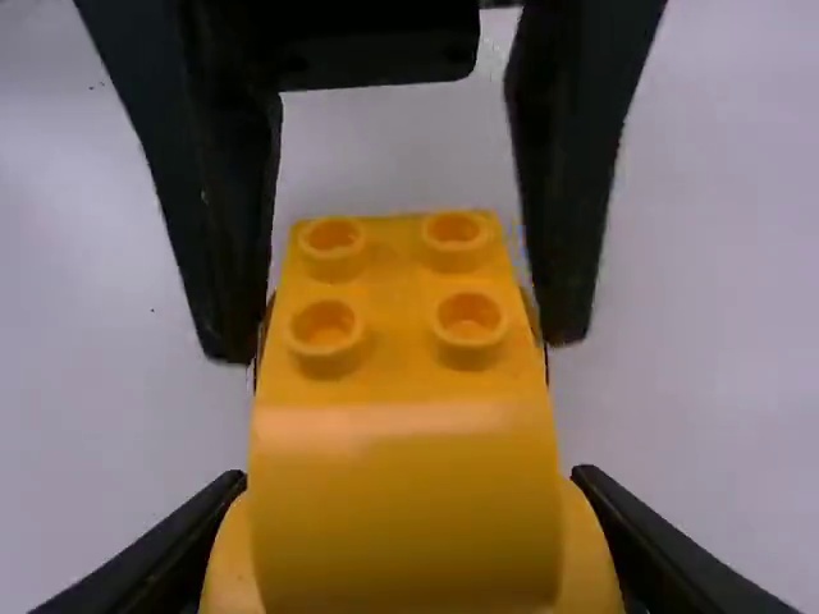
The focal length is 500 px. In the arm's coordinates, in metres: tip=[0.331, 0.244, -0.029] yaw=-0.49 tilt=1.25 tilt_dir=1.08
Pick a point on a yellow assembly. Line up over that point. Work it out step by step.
Yellow assembly: pixel (407, 489)
Going straight down, the gripper lands at: (414, 496)
Gap right in the picture ≈ -0.002 m
Gap up in the picture ≈ -0.018 m
Picture right, in the arm's axes = (cos(yaw), sin(yaw)) = (cos(-0.49), sin(-0.49)) = (0.882, -0.471)
Picture up, in the arm's axes = (-sin(yaw), cos(yaw)) = (0.471, 0.882)
Move = gap right * picture right + gap up * picture up = -0.002 * (0.882, -0.471) + (-0.018) * (0.471, 0.882) = (-0.010, -0.015) m
Target = tip + move = (0.331, 0.244) + (-0.010, -0.015) = (0.321, 0.229) m
Distance to move = sqrt((-0.010)^2 + (-0.015)^2) = 0.018 m
Already lined up (within 0.02 m)? 0.018 < 0.02, so yes
